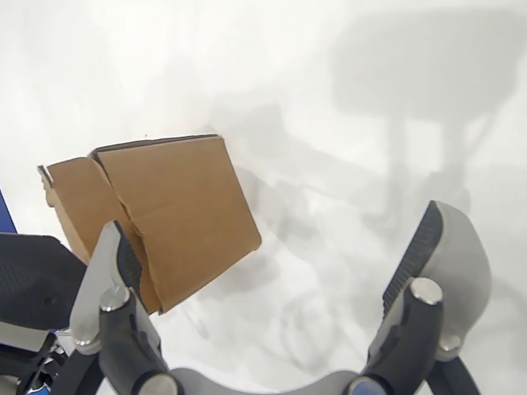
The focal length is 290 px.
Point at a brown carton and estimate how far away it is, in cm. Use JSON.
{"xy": [180, 214], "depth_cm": 14.7}
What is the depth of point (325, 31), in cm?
13.3
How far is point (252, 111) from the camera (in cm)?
16.7
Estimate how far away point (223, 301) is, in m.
0.24
